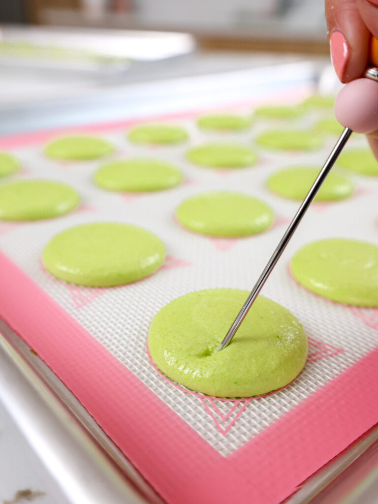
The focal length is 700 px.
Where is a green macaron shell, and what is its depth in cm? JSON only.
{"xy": [242, 358], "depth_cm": 17.0}
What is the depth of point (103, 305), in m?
0.200
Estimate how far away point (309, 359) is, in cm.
17.9
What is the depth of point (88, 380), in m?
0.169
